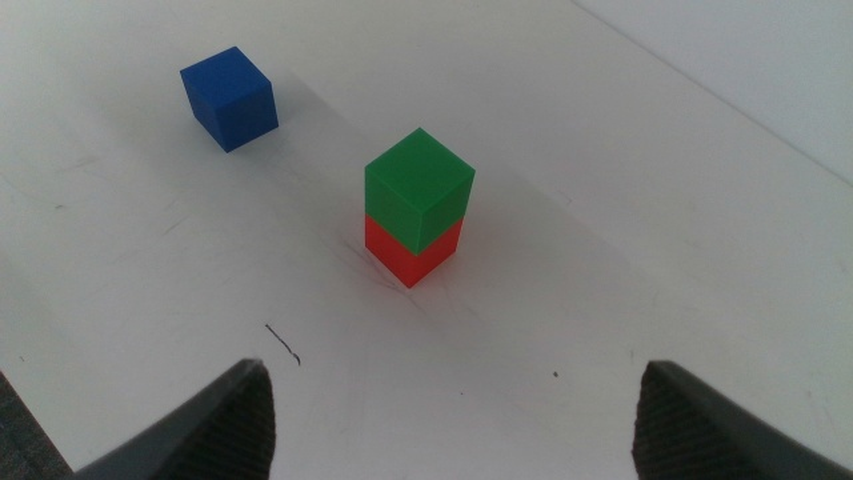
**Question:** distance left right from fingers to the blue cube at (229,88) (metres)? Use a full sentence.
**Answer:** To be in line with the blue cube at (229,88), the fingertips should slide 0.158 metres left.

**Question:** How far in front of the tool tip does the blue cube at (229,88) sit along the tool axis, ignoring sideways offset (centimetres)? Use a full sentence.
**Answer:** The forward offset of the blue cube at (229,88) from the gripper's fingertips along the tool axis is 37.0 centimetres.

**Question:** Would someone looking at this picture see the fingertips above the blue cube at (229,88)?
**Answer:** No.

